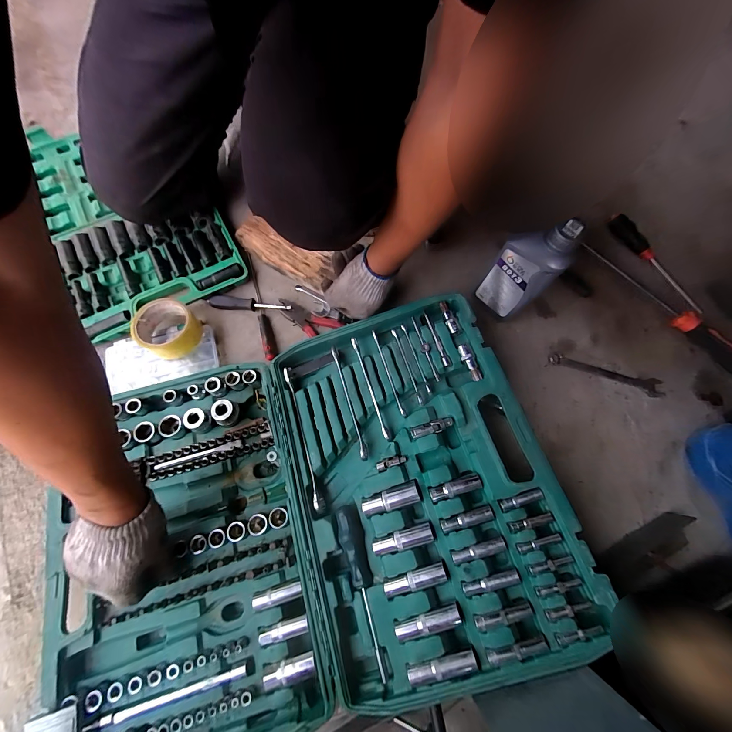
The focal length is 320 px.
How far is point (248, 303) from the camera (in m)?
0.556
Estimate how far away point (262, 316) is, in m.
0.557
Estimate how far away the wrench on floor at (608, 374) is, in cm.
54.6
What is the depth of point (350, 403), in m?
0.464
